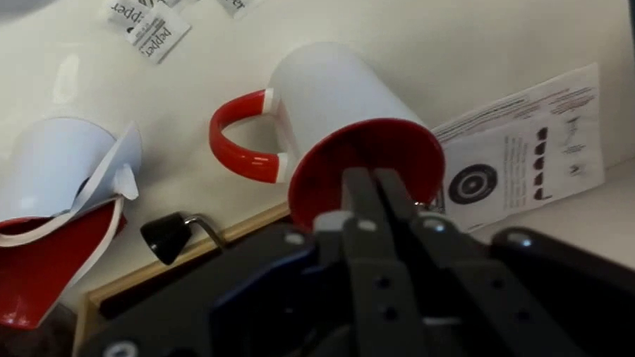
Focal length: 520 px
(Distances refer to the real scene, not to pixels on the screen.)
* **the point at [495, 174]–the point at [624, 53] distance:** 5.3in
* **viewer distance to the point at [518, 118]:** 17.0in
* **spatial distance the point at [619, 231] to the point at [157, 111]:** 18.5in
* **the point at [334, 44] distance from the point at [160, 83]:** 4.7in
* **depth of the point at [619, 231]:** 21.7in
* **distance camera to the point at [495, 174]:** 18.2in
